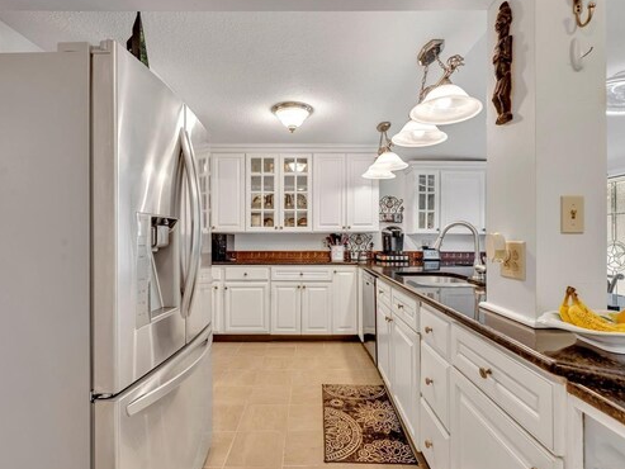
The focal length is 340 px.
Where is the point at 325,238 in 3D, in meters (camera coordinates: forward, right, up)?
(4.50, 0.17, -0.06)

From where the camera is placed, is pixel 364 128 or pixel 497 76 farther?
pixel 364 128

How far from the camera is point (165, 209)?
3.86ft

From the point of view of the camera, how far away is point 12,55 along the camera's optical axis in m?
1.00

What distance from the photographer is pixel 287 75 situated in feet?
7.49

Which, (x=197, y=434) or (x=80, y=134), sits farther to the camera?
(x=197, y=434)

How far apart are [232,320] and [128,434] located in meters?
2.85

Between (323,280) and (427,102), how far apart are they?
104 inches

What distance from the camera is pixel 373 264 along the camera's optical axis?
13.2ft

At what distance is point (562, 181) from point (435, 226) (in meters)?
3.41

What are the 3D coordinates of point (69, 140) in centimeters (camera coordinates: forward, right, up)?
(99, -72, 28)

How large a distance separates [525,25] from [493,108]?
27 centimetres

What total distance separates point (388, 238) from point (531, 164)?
9.74ft

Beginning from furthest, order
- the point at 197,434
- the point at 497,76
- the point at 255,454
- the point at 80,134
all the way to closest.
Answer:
the point at 255,454 > the point at 197,434 > the point at 497,76 > the point at 80,134

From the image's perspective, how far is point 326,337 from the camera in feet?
12.8

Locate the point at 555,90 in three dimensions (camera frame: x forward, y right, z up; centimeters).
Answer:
(107, 78, 46)

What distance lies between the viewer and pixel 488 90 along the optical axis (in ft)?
4.33

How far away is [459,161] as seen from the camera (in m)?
4.44

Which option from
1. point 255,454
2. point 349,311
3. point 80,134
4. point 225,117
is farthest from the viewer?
point 349,311

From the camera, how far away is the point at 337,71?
2.23 m

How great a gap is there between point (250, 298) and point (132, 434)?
9.24ft

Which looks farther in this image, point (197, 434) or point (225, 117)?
point (225, 117)

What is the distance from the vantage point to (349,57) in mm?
2061
